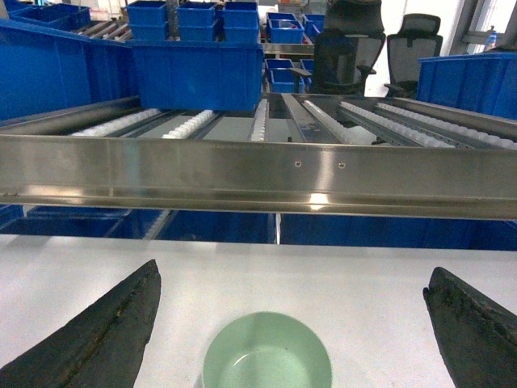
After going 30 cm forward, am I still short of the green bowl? nope
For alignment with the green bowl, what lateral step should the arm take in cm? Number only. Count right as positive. -1.0
